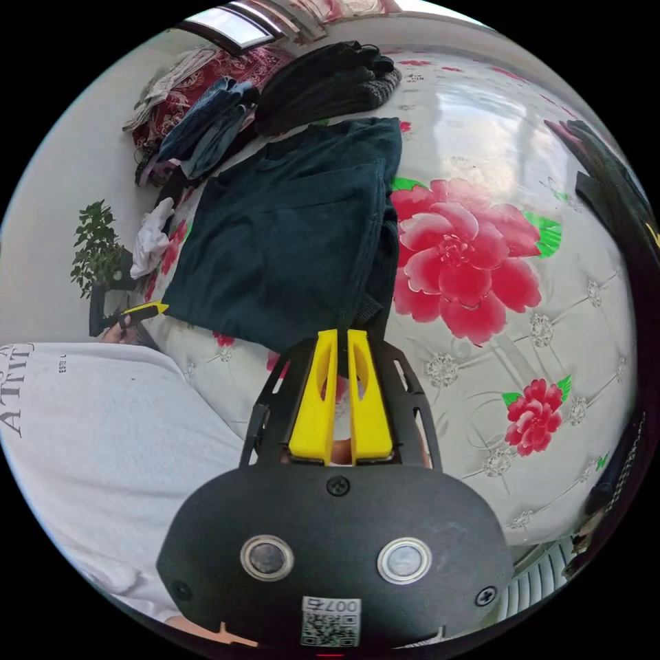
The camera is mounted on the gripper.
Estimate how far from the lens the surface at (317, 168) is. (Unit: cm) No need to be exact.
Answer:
30 centimetres
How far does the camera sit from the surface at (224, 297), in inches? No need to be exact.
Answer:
14 inches
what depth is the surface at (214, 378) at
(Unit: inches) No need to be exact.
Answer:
14 inches
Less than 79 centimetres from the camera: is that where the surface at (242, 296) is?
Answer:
yes
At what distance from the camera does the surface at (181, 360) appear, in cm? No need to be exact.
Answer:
44 centimetres
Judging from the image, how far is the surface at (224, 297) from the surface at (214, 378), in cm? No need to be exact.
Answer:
17 centimetres
